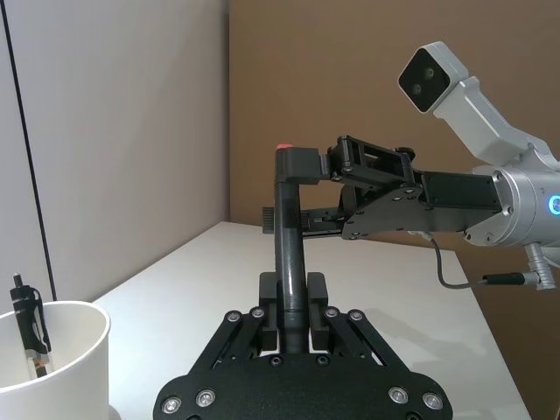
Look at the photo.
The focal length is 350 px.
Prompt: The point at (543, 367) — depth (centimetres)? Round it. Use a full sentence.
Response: The point at (543, 367) is at a depth of 72 centimetres.

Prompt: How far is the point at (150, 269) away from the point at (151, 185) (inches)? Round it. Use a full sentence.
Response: Taking depth into account, the point at (150, 269) and the point at (151, 185) are 5 inches apart.

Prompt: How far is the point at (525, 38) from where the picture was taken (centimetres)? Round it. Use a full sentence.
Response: The camera sees the point at (525, 38) at a depth of 59 centimetres.

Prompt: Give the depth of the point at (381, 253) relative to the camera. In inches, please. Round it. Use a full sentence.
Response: The point at (381, 253) sits 29 inches from the camera.

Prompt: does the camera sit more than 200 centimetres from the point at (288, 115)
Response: No.

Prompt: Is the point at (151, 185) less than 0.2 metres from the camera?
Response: No.

